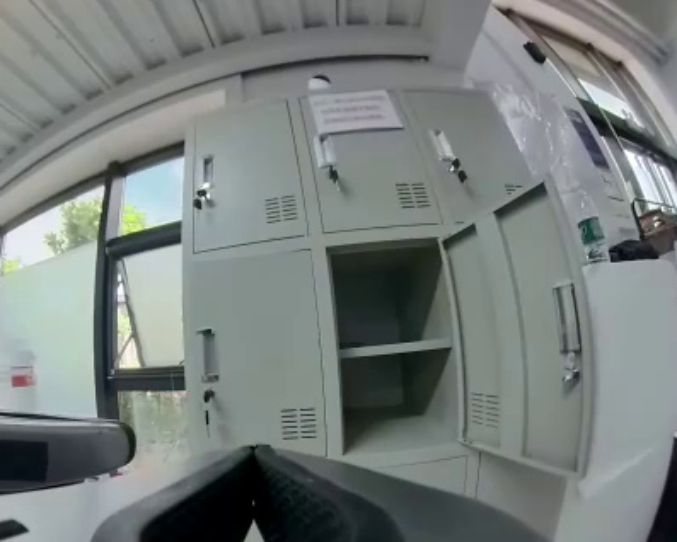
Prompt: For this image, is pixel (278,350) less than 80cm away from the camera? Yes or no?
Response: yes

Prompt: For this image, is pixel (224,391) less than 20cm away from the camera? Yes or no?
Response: no

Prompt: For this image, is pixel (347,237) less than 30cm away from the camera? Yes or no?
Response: no

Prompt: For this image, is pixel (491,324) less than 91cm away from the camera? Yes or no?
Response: yes

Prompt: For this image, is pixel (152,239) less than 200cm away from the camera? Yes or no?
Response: yes

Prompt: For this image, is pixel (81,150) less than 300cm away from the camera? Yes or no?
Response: yes

